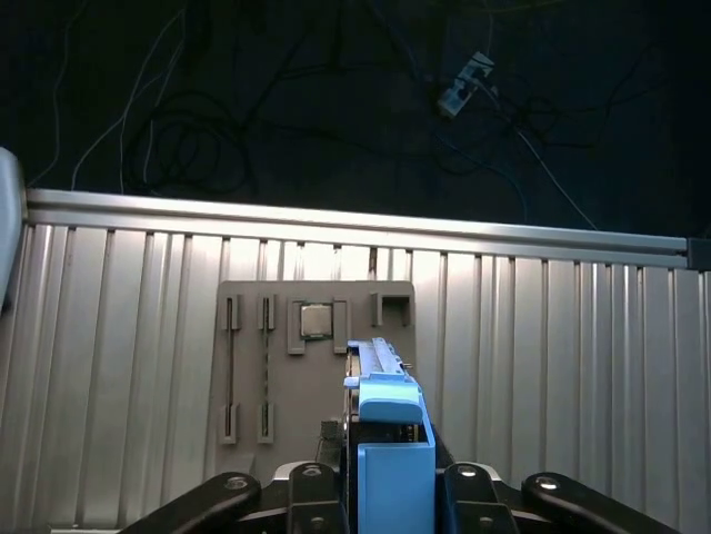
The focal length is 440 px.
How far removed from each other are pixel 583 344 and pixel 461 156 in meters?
1.006

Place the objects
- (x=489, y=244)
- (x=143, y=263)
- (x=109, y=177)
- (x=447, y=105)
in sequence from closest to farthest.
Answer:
1. (x=143, y=263)
2. (x=489, y=244)
3. (x=109, y=177)
4. (x=447, y=105)

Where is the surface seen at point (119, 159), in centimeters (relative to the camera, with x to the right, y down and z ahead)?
(-69.7, -33.4, 128.7)

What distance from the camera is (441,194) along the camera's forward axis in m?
1.383

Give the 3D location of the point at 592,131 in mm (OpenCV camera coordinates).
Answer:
(786, -467, 1442)

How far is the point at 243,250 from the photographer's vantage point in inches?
18.68

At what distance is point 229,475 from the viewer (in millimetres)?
106

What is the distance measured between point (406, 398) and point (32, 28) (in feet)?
5.650

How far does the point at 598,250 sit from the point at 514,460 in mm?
259

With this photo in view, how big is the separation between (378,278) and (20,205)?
0.370 m

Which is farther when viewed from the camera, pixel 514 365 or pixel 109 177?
pixel 109 177

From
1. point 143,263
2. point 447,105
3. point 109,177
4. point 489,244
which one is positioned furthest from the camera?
point 447,105

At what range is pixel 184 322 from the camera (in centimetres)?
46.0

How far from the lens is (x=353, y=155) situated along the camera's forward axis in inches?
53.41

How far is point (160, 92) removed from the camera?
4.319ft

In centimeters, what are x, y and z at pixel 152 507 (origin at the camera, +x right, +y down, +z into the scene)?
(-20.3, 23.5, 43.5)

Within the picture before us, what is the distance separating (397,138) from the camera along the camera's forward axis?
4.515 feet

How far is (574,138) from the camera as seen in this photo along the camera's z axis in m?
1.437

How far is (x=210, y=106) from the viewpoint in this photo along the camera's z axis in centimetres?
132.5

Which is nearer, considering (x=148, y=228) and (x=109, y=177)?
(x=148, y=228)

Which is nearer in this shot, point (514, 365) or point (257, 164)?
point (514, 365)

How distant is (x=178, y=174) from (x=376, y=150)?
1.970 feet

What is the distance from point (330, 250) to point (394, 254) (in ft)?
0.235
